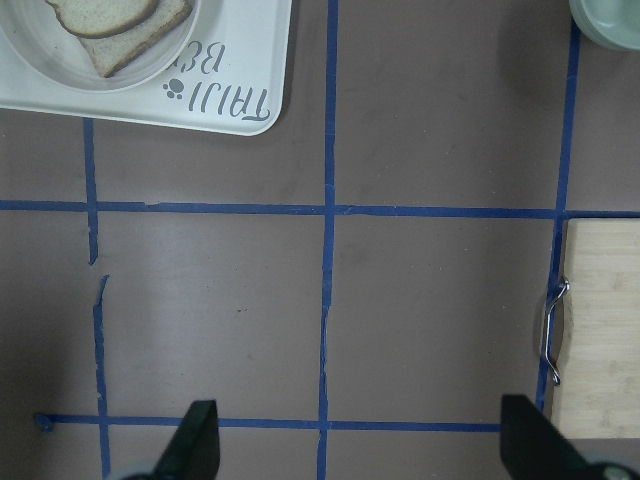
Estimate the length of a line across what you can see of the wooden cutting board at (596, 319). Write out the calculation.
Actual span ≈ 23.6 cm
Opposite edges: (596, 219), (596, 437)
Span in pixels = 437 − 219 = 218 px
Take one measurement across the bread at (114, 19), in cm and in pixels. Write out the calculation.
Actual span ≈ 8.9 cm
Opposite edges: (58, 19), (147, 19)
Span in pixels = 147 − 58 = 89 px
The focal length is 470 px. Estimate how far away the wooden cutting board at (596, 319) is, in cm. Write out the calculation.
Depth = focal length × actual span / span in pixels = 470 × 23.6 / 218 = 50.9 cm
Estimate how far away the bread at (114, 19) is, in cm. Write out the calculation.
Depth = focal length × actual span / span in pixels = 470 × 8.9 / 89 = 47.0 cm
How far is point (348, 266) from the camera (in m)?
0.487
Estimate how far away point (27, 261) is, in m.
0.484
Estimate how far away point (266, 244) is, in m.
0.483
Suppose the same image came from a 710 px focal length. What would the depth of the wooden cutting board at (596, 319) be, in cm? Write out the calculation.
Depth = focal length × actual span / span in pixels = 710 × 23.6 / 218 = 76.9 cm
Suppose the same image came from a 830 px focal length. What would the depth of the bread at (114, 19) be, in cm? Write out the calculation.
Depth = focal length × actual span / span in pixels = 830 × 8.9 / 89 = 83.0 cm
